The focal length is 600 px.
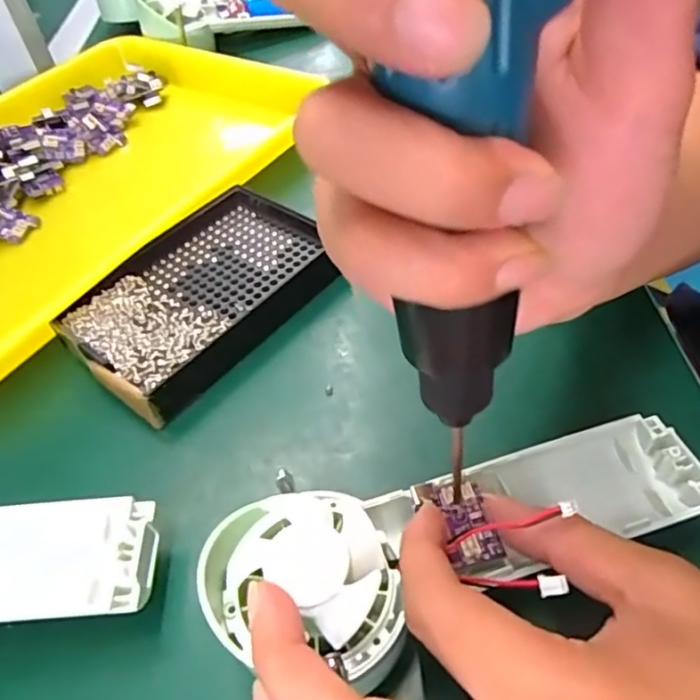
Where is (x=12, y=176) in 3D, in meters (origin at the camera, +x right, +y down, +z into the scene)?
(-0.230, -0.118, 0.407)

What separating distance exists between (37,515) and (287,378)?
122 mm

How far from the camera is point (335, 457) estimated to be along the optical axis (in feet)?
0.86

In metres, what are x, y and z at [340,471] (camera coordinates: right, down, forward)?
(-0.004, 0.053, 0.259)

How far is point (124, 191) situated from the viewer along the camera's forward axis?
0.44 m

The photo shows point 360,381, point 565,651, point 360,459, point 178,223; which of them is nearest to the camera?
point 565,651

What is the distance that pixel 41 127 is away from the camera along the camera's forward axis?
17.09 inches

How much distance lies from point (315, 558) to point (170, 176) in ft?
1.22

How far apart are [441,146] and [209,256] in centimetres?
25.0

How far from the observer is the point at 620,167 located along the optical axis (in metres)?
0.13

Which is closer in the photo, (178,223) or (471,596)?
(471,596)

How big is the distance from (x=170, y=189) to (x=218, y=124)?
77 millimetres

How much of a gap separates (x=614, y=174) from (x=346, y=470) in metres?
0.17

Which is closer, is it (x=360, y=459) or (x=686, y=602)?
(x=686, y=602)

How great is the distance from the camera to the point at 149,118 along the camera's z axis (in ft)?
1.57

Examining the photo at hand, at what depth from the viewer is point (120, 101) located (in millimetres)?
469

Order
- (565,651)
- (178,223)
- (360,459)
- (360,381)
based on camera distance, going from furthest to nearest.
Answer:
1. (178,223)
2. (360,381)
3. (360,459)
4. (565,651)

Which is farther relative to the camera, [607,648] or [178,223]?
[178,223]

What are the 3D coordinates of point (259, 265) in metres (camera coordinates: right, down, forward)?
(-0.050, -0.046, 0.331)

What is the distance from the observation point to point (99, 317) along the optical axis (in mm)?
310

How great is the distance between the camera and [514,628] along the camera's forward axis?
147mm

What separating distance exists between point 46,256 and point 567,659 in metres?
0.37

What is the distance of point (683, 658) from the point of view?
140 millimetres
